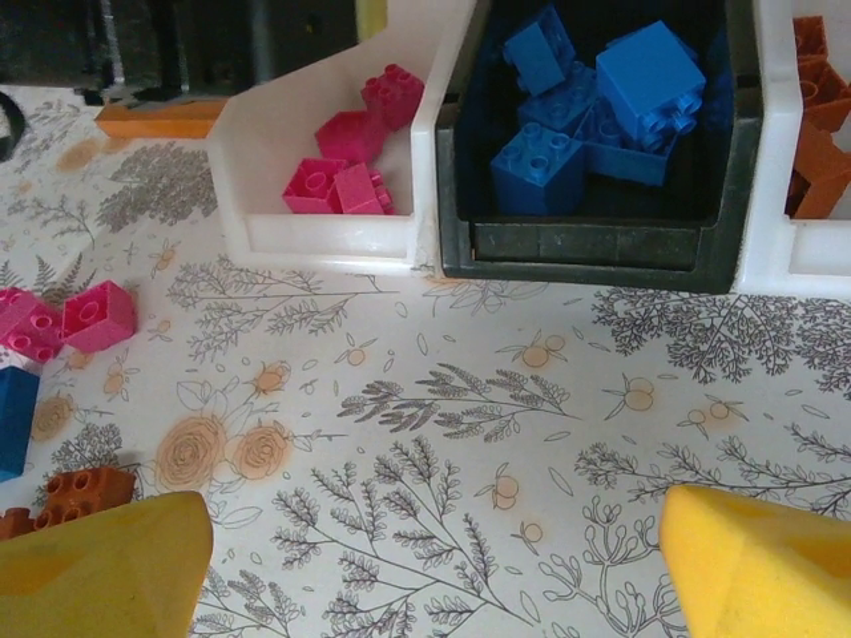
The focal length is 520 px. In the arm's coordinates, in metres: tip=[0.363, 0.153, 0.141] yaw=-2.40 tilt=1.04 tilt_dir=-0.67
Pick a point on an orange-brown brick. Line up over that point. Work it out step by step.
Orange-brown brick: pixel (73, 489)
Going straight down, the gripper lands at: (524, 587)
Error right in the picture: about -0.207 m
Error up in the picture: about 0.048 m
Picture right, in the arm's axes = (cos(yaw), sin(yaw)) = (cos(-2.40), sin(-2.40)) = (-0.737, -0.675)
Picture up, in the arm's axes = (-sin(yaw), cos(yaw)) = (0.675, -0.737)
Move = error right * picture right + error up * picture up = -0.207 * (-0.737, -0.675) + 0.048 * (0.675, -0.737) = (0.185, 0.104) m
New position = tip + move = (0.363, 0.153) + (0.185, 0.104) = (0.548, 0.257) m
Length of the move = sqrt(0.185^2 + 0.104^2) = 0.212 m
Lined up already (within 0.02 m)? 0.212 >= 0.02, so no
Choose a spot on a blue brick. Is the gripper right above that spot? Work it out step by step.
Blue brick: pixel (11, 419)
Going straight down, the gripper lands at: (524, 587)
Error right in the picture: about -0.273 m
Error up in the picture: about 0.093 m
Picture right, in the arm's axes = (cos(yaw), sin(yaw)) = (cos(-2.40), sin(-2.40)) = (-0.737, -0.675)
Picture up, in the arm's axes = (-sin(yaw), cos(yaw)) = (0.675, -0.737)
Move = error right * picture right + error up * picture up = -0.273 * (-0.737, -0.675) + 0.093 * (0.675, -0.737) = (0.264, 0.116) m
New position = tip + move = (0.363, 0.153) + (0.264, 0.116) = (0.627, 0.269) m
Length of the move = sqrt(0.264^2 + 0.116^2) = 0.288 m
Lined up (within 0.02 m)? 0.288 >= 0.02, so no
